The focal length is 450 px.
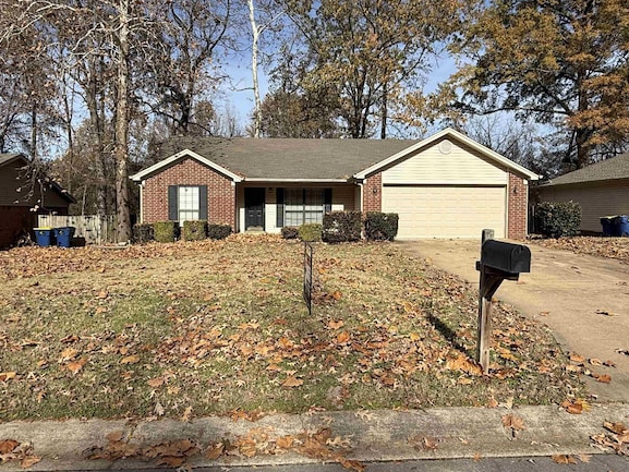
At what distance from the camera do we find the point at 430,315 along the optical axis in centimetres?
591

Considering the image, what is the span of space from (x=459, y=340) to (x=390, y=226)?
10247mm

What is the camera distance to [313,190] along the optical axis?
1870cm

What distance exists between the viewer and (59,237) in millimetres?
16333

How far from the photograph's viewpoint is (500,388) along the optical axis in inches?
156

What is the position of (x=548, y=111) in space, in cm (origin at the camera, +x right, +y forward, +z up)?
(1575, 2965, 835)

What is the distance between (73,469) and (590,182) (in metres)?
22.2

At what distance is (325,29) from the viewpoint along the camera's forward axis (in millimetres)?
29624

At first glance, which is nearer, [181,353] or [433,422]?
[433,422]

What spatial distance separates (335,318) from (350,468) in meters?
2.75

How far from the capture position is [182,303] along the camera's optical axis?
637 cm

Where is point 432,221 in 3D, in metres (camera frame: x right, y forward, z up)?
(4.48, 16.87, 0.54)

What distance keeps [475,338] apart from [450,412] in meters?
1.68

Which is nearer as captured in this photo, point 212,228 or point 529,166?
point 212,228

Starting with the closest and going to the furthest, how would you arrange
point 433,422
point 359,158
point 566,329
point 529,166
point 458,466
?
1. point 458,466
2. point 433,422
3. point 566,329
4. point 359,158
5. point 529,166

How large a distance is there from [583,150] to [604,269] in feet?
71.3

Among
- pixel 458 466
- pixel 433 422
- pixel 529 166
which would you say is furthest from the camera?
pixel 529 166

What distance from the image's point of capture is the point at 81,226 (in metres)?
18.5

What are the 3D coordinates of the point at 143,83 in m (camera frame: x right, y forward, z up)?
(-7.37, 19.23, 6.58)

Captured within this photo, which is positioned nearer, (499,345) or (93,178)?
(499,345)

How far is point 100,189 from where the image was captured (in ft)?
84.4

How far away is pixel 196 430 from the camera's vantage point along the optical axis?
11.2 feet

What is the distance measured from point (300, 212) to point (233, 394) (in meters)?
14.9
